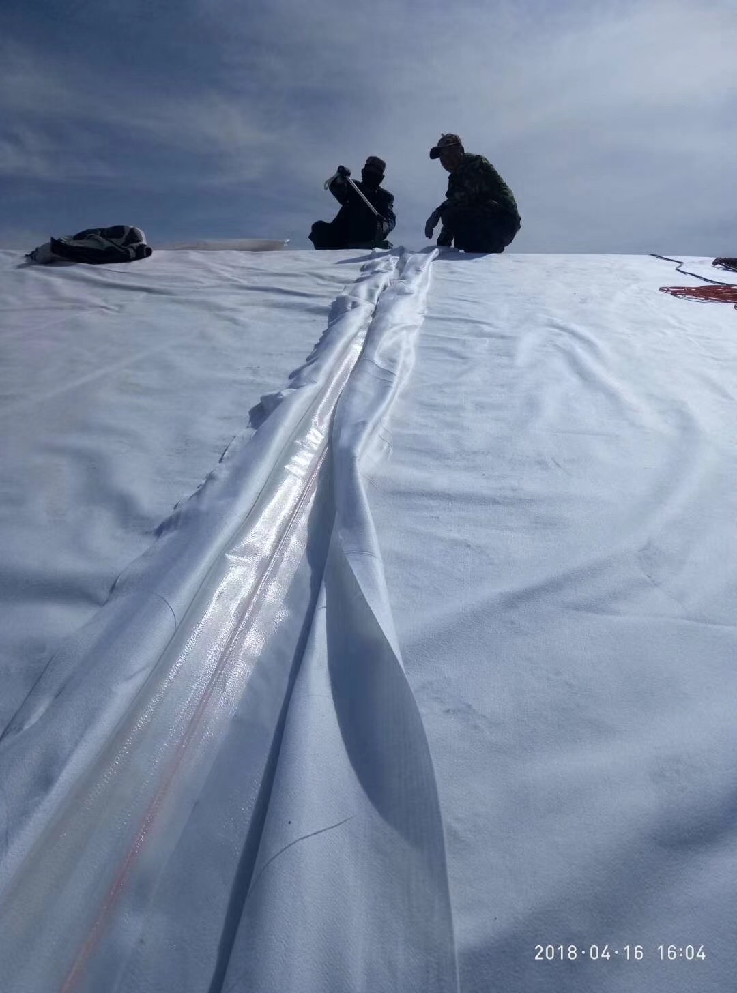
- the dark clothing bundle at [95, 246] or point [469, 591] farther away: The dark clothing bundle at [95, 246]
- point [371, 755] depth: 1.98m
- depth to point [666, 517]: 2.49m
- point [589, 794] depth (from camera): 1.95m
- point [589, 794]–the dark clothing bundle at [95, 246] distance: 4.20m
- estimated 3D distance, point [469, 591] to point [666, 517]: 0.72m
